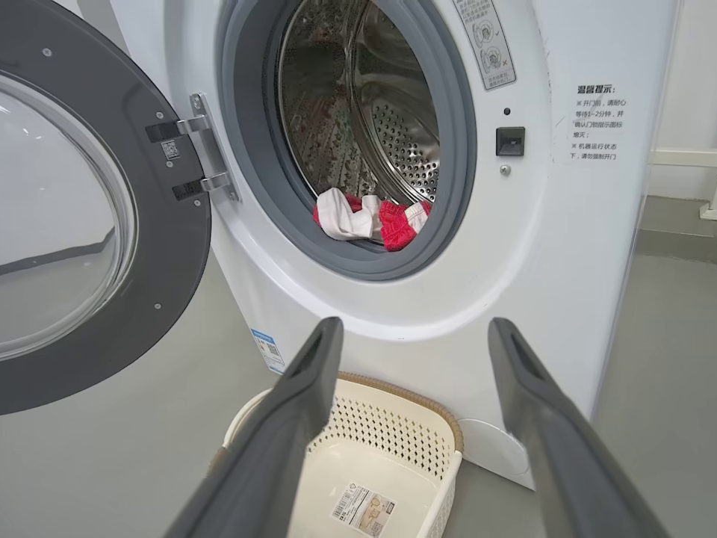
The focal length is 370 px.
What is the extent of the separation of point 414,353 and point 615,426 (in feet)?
1.19

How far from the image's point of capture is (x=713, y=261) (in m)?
0.78

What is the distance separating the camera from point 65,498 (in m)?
0.65

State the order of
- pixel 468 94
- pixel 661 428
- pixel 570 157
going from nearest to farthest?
pixel 570 157 → pixel 468 94 → pixel 661 428

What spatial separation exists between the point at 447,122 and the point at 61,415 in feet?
3.27

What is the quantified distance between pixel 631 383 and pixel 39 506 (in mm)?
1029

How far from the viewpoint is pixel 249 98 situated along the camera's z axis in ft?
1.57

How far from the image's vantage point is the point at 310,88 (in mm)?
595

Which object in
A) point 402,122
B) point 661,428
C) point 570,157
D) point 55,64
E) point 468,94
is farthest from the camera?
point 402,122

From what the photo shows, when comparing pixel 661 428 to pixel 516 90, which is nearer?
pixel 516 90

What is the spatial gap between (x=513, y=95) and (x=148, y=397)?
35.31 inches

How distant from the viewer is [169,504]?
597mm

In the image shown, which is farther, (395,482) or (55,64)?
(395,482)

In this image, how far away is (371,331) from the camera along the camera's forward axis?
0.51 metres

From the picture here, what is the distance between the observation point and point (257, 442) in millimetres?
68

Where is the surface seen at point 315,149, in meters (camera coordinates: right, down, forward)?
(-0.070, -0.201, 0.628)

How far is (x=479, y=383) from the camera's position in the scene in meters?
0.42

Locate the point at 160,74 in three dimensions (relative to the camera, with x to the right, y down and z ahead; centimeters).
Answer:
(-24.8, -24.5, 48.5)

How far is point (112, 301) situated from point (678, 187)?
4.193 ft

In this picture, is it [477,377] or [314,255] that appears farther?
[314,255]

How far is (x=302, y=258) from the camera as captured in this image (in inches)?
21.43

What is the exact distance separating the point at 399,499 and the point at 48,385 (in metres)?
0.48

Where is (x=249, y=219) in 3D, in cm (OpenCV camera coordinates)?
(-16.1, -7.4, 57.5)
